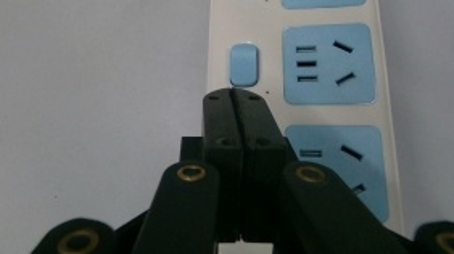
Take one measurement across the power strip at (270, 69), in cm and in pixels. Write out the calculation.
Physical size ~ 6.9 cm
Edge pixels: (208, 76), (383, 57)
Size in the image = sqrt((383 - 208)**2 + (76 - 57)**2) = 176 px
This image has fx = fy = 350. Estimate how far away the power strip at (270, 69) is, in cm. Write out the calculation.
Distance from the camera = focal length * physical size / size in the image = 350 * 6.9 / 176 = 13.7 cm
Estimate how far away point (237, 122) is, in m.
0.088
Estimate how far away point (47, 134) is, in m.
0.189
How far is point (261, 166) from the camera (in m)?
0.076
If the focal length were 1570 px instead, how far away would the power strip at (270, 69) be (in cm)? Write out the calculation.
Distance from the camera = focal length * physical size / size in the image = 1570 * 6.9 / 176 = 61.6 cm
